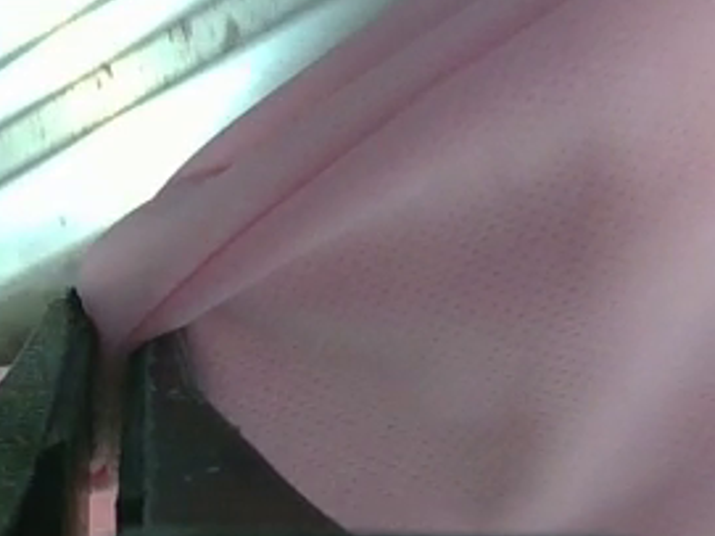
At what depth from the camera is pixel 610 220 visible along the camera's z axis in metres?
0.159

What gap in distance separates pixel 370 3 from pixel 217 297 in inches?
1.98

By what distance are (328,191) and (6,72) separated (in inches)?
2.34

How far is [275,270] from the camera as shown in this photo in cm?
15.0

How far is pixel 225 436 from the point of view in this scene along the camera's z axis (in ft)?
0.318

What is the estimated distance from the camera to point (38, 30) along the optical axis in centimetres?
16.0

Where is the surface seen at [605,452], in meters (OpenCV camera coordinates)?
(0.038, 0.028, 0.172)

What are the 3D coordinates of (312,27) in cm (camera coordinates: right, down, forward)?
(-0.7, -3.7, 15.9)

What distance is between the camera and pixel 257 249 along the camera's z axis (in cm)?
14.7

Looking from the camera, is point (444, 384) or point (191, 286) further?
point (444, 384)

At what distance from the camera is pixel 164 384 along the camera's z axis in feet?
0.359

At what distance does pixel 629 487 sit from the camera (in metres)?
0.174

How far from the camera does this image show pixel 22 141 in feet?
0.547

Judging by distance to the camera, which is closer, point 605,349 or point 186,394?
point 186,394

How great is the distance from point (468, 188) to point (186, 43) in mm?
49

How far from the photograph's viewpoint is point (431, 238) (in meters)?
0.154

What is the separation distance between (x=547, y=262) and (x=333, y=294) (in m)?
0.032

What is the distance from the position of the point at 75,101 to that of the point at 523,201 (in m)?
0.072

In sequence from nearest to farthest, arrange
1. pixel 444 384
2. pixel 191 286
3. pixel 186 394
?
pixel 186 394
pixel 191 286
pixel 444 384

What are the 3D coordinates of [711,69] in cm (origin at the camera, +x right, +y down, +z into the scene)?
(4.8, -2.7, 15.2)

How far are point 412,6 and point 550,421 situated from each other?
0.225ft

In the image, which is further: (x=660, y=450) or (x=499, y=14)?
(x=660, y=450)

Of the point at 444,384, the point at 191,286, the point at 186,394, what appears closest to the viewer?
the point at 186,394
